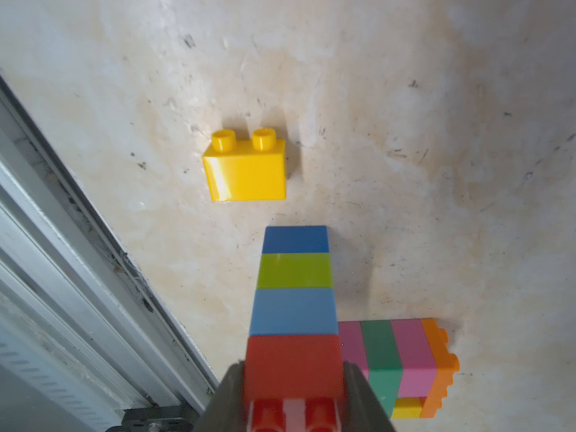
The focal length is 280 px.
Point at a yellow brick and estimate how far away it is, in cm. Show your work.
Location: (245, 165)
Opposite edges: (204, 165), (284, 164)
Size in the image = √((284 - 204)² + (165 - 164)²) = 80 px
True size ≈ 3.2 cm
Distance from the camera = focal length · true size / size in the image = 280 · 3.2 / 80 = 11.2 cm
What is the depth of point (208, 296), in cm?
17.3
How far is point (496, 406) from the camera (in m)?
0.246
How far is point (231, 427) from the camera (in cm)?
6.9
